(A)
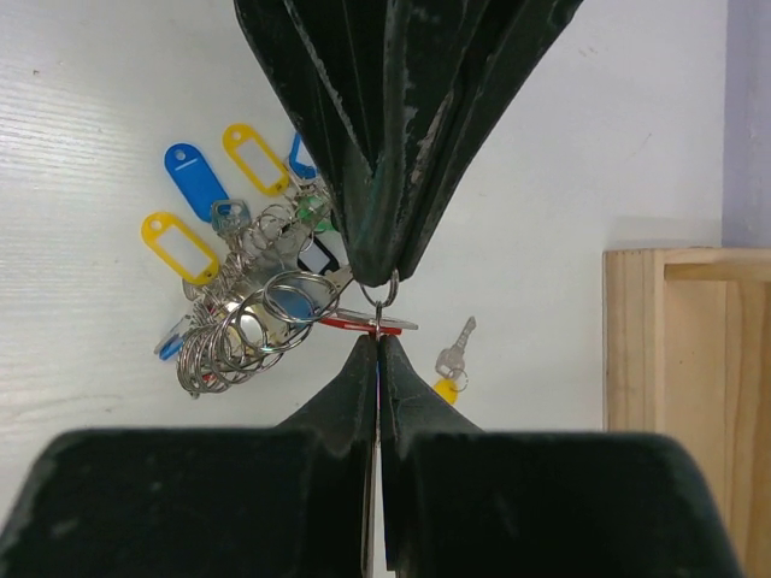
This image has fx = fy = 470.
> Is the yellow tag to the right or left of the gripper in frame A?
left
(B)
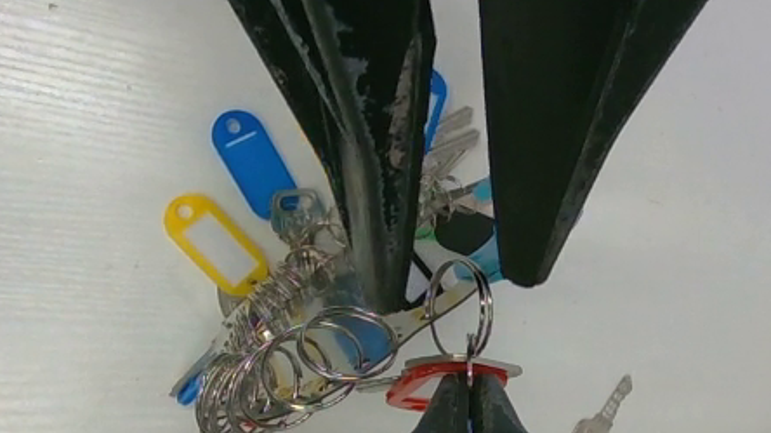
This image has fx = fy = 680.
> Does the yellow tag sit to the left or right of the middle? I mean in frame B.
left
